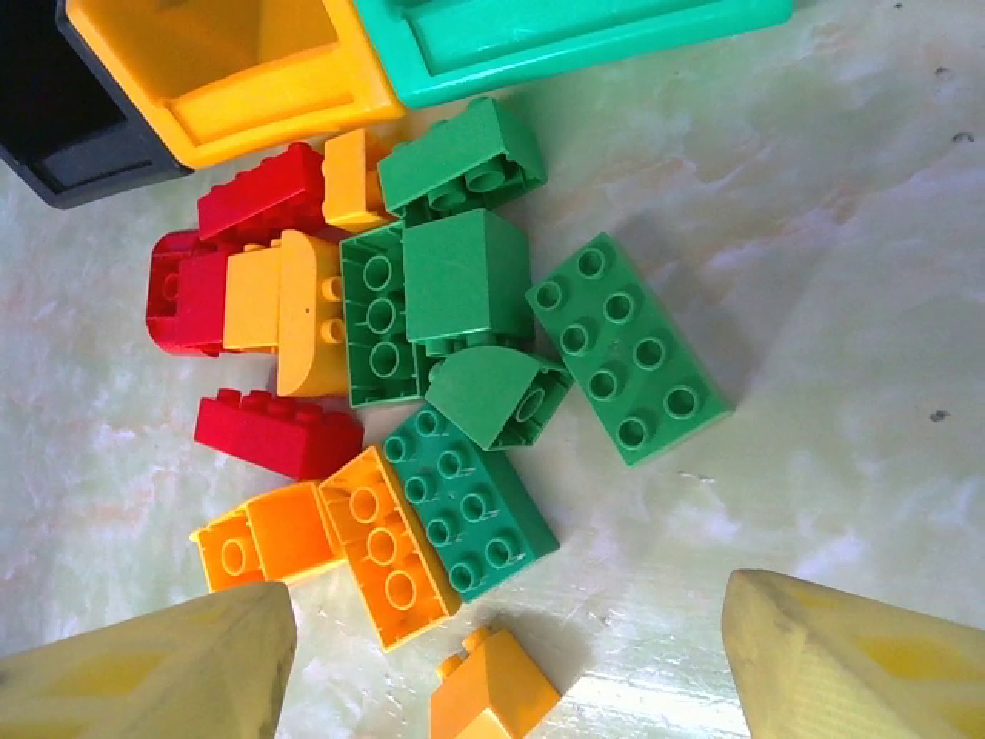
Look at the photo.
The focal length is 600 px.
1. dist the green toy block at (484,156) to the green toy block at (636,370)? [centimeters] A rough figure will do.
Approximately 8 centimetres.
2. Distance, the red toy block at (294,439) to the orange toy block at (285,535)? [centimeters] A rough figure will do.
Approximately 3 centimetres.
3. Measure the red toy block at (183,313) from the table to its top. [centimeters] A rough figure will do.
It's 3 centimetres tall.
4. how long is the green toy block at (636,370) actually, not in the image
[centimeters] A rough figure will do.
Best guess, 6 centimetres.
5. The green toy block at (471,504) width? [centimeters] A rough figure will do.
Approximately 4 centimetres.
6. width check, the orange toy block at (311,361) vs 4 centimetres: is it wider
nope
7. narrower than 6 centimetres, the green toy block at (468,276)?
yep
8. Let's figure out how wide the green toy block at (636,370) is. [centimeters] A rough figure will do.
Looks like 3 centimetres.
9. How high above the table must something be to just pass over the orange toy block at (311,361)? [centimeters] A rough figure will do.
It reaches 3 centimetres.
